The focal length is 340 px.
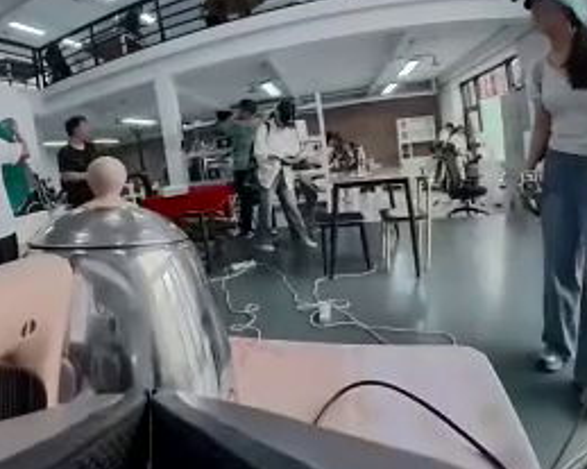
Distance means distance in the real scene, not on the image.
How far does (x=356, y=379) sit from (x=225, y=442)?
447 millimetres

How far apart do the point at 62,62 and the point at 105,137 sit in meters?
1.471

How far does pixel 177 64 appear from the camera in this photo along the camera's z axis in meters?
4.044

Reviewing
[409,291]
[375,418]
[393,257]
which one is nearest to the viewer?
[375,418]

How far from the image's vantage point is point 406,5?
3767mm

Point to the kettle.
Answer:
[139,286]

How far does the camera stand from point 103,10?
4246mm

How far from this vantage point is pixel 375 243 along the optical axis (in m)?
3.400

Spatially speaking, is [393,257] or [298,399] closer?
[298,399]

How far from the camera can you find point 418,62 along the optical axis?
5.253m

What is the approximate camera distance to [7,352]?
0.267 ft

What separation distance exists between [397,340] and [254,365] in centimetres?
147.2

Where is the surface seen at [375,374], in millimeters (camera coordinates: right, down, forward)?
(121, 192, 492)

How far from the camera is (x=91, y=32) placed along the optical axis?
164.51 inches

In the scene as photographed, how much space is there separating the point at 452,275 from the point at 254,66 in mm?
3524

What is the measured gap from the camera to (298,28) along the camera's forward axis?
3889 mm

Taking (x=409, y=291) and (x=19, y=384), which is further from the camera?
(x=409, y=291)

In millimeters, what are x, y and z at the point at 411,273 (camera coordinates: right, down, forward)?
(906, 289, 2784)

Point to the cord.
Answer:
(479,447)
